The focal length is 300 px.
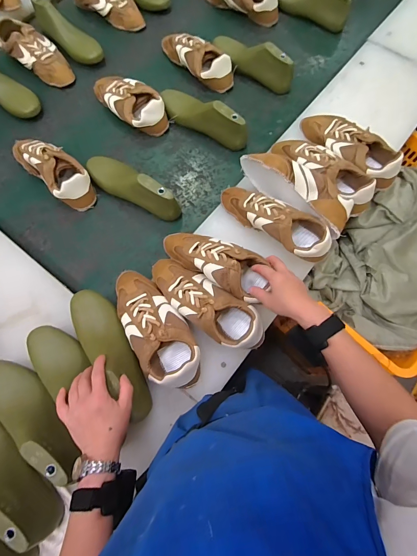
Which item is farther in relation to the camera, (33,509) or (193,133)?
(193,133)

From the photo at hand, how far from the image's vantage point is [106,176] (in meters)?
0.716

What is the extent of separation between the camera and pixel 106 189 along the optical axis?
2.383ft

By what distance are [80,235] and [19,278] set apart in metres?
0.158

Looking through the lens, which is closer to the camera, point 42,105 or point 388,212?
point 388,212

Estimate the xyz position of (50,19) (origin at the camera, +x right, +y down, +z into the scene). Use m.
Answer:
(-0.429, -0.700, 0.815)

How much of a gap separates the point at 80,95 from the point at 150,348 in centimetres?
74.0

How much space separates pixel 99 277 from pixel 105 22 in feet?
2.703

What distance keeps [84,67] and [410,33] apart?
36.11 inches

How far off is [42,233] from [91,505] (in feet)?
1.814

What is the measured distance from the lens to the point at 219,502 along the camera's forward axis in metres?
0.220

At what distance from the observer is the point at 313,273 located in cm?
68.8

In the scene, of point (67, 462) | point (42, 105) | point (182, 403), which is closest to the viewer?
point (67, 462)

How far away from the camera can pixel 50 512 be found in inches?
18.97

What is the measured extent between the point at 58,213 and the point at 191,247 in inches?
14.61

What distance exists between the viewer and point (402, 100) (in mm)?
758

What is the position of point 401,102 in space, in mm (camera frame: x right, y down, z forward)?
(483, -439, 754)

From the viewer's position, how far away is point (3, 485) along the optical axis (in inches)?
17.30

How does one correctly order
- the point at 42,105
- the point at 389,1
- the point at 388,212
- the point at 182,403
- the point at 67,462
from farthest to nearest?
the point at 389,1, the point at 42,105, the point at 388,212, the point at 182,403, the point at 67,462

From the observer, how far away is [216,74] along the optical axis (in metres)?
0.793

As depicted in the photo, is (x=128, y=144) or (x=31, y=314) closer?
(x=31, y=314)

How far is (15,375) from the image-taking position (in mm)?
532

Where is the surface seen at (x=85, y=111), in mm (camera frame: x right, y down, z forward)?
(-331, -447, 807)
